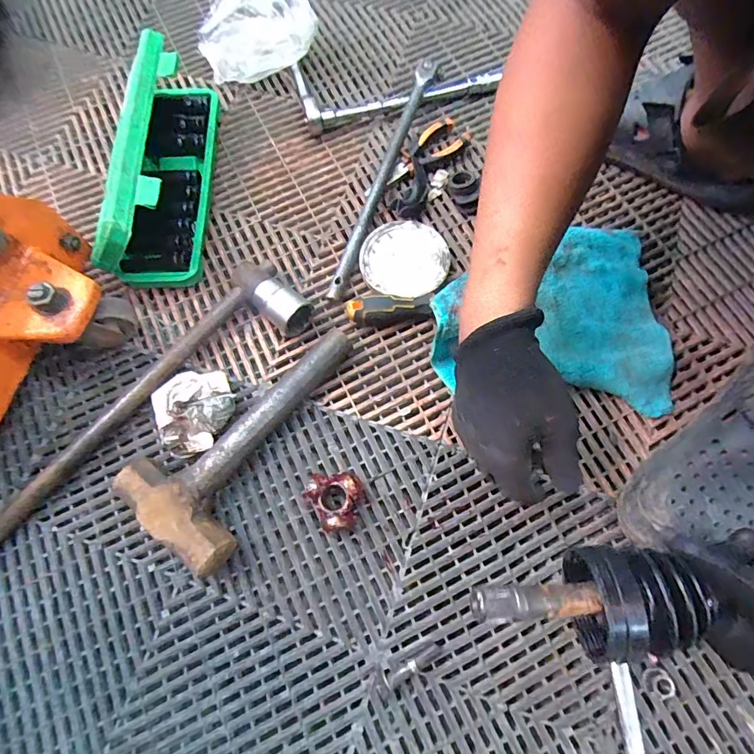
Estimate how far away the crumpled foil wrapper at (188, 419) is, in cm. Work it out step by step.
Edges: (188, 370), (188, 458)
Real size: about 8.9 cm
Size in the image = 458 - 370 = 88 px
Focal length: about 440 px
Depth = focal length * real size / size in the image = 440 * 8.9 / 88 = 44.5 cm
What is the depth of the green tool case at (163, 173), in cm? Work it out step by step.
Edges: (162, 34), (118, 278)
Real size: about 28.9 cm
Size in the image = sqrt((162 - 118)^2 + (278 - 34)^2) = 248 px
Depth = focal length * real size / size in the image = 440 * 28.9 / 248 = 51.3 cm
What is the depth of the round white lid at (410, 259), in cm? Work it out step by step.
Edges: (358, 259), (451, 259)
Real size: about 10.8 cm
Size in the image = 451 - 358 = 93 px
Depth = focal length * real size / size in the image = 440 * 10.8 / 93 = 51.1 cm
